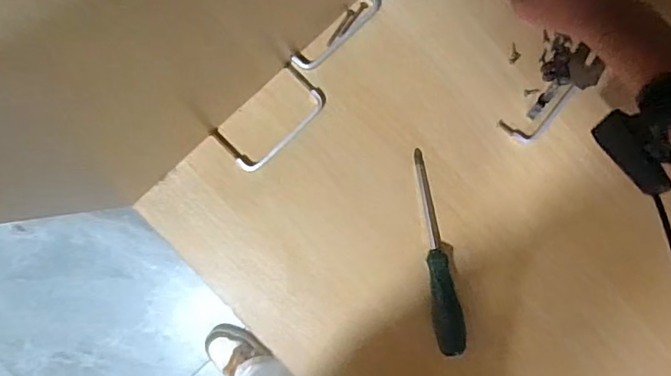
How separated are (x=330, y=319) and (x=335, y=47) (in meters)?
0.262

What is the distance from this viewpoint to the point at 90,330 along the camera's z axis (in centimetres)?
129.0

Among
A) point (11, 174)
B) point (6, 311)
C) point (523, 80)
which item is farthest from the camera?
point (6, 311)

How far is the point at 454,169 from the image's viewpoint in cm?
53.4

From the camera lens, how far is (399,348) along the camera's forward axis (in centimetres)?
53.1

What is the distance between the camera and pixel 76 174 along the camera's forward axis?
0.502 metres

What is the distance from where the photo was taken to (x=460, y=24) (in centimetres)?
53.0

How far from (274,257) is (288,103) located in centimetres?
14.9

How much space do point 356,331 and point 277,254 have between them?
0.345 feet

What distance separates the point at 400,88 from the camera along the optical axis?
53.0 centimetres

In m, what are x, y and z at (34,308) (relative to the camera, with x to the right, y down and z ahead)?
(-0.670, 0.270, 1.301)

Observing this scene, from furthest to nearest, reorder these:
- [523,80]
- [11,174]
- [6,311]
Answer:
[6,311]
[523,80]
[11,174]

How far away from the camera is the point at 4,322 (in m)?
1.300

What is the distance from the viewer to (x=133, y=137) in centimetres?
52.6

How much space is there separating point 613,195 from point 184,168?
41.6 centimetres

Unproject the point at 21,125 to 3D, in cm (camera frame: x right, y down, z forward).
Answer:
(-24.8, -5.0, 45.9)

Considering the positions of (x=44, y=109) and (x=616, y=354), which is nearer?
(x=44, y=109)

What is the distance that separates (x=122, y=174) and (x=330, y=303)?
22.8 centimetres

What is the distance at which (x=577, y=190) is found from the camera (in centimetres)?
52.9

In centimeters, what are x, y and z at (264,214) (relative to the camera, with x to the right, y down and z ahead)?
(-6.7, 2.5, 53.9)

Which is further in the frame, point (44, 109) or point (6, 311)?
point (6, 311)

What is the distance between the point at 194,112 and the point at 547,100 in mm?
343

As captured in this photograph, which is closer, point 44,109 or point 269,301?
point 44,109
